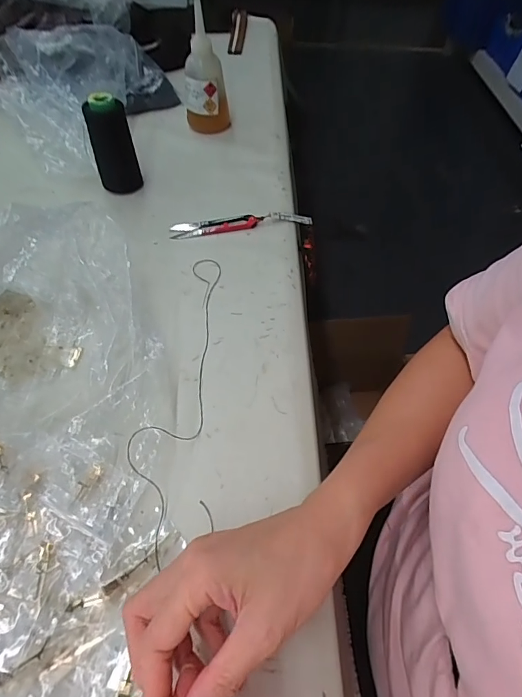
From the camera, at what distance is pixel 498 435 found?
0.720 ft

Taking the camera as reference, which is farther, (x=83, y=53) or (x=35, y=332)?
(x=83, y=53)

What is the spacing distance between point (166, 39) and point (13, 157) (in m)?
0.47

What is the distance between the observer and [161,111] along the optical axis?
0.67 m

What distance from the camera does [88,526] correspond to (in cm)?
30.8

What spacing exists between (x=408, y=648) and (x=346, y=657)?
0.08 m

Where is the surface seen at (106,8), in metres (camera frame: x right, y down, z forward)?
(-0.252, -0.556, 0.689)

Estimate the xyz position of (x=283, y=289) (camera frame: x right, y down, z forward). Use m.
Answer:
(0.025, -0.065, 0.466)

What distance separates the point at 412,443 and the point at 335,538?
0.09 meters

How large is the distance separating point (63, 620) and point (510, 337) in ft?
1.09

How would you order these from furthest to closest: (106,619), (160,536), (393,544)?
(393,544), (160,536), (106,619)

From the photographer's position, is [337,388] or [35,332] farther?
[337,388]

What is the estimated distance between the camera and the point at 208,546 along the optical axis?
0.813 feet

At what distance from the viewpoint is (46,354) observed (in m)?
0.41

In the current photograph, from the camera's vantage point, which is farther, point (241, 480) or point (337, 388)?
point (337, 388)

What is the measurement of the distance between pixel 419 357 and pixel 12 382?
14.29 inches

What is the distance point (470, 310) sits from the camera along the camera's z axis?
1.077 feet

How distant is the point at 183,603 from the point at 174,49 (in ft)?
3.27

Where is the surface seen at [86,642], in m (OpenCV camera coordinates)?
(-0.112, 0.188, 0.281)

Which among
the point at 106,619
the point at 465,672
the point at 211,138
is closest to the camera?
the point at 465,672

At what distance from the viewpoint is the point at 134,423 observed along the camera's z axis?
1.129 feet

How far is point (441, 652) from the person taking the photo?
0.29 meters

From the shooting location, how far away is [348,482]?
0.939ft
